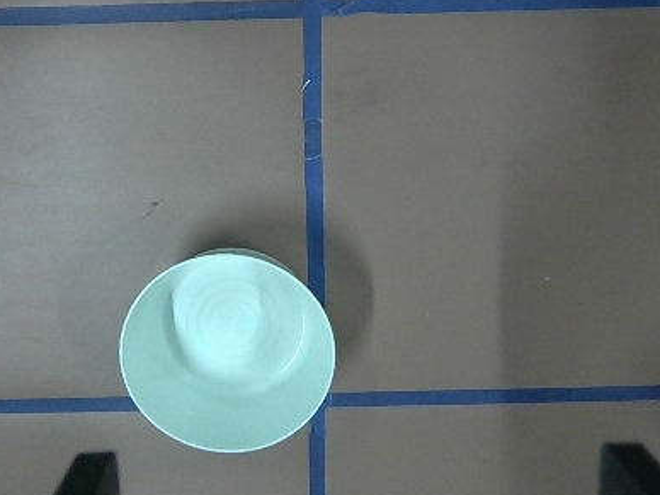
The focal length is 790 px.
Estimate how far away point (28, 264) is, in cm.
46.9
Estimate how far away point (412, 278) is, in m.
0.47
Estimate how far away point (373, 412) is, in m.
0.49
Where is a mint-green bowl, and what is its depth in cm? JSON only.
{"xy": [228, 352], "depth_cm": 48.0}
